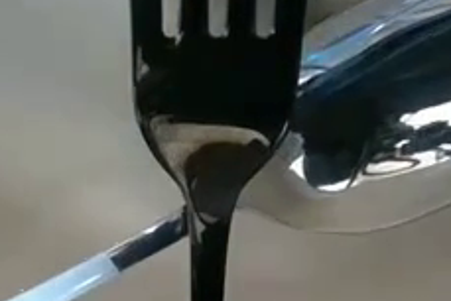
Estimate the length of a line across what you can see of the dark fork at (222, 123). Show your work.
True size ≈ 2.2 cm
Edge pixels: (138, 123), (286, 123)
Size in pixels = 286 − 138 = 148 px
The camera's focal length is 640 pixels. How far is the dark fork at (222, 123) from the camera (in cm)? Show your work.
Distance = focal length × true size ÷ size in pixels = 640 × 2.2 ÷ 148 = 9.5 cm
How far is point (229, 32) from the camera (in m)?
0.09
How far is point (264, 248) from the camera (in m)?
0.15
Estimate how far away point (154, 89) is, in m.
0.10
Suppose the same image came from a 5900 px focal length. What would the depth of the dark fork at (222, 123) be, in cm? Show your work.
Distance = focal length × true size ÷ size in pixels = 5900 × 2.2 ÷ 148 = 87.7 cm
